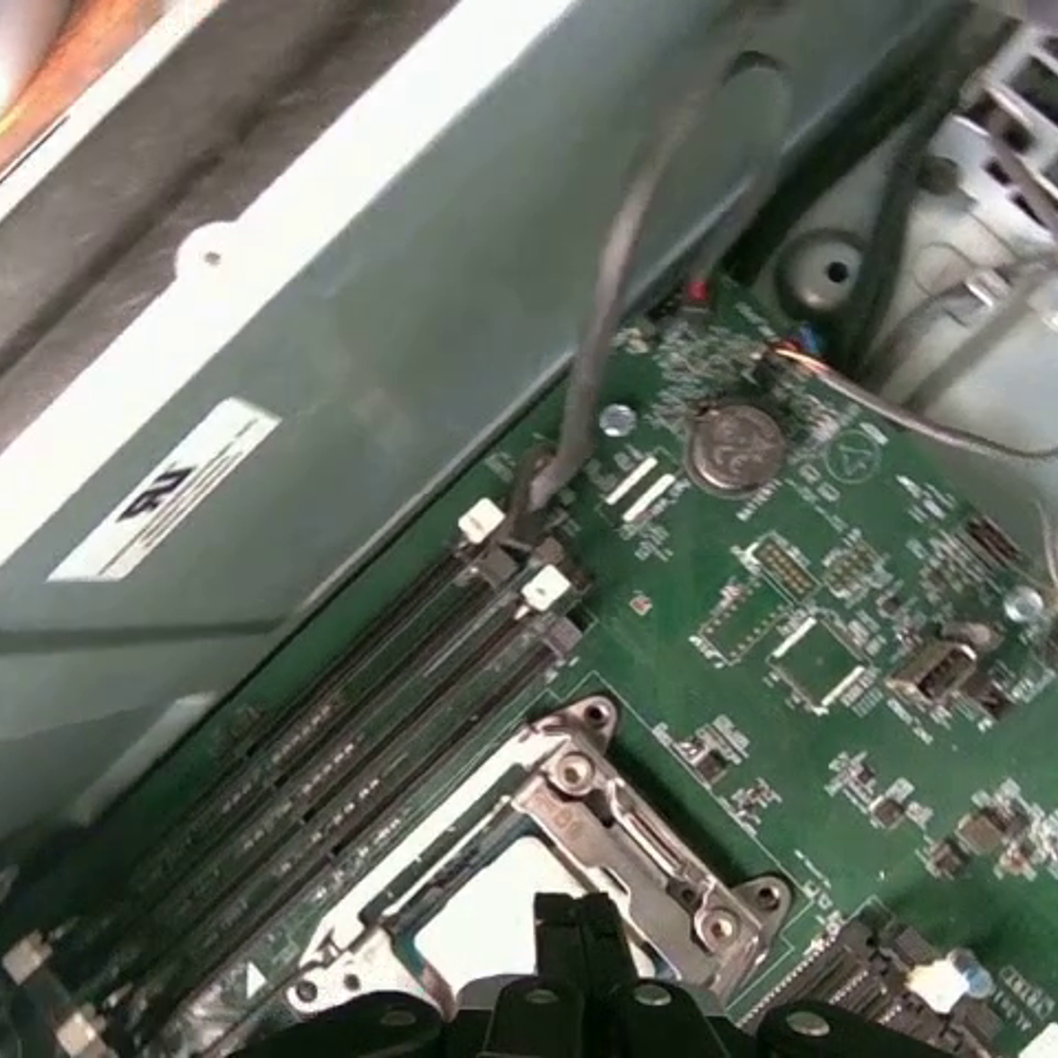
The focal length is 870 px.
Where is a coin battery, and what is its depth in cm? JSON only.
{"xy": [735, 446], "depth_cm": 20.0}
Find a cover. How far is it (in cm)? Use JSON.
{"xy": [620, 816], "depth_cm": 19.6}
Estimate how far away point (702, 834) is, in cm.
19.9
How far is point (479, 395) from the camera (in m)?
0.177
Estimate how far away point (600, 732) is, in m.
0.202
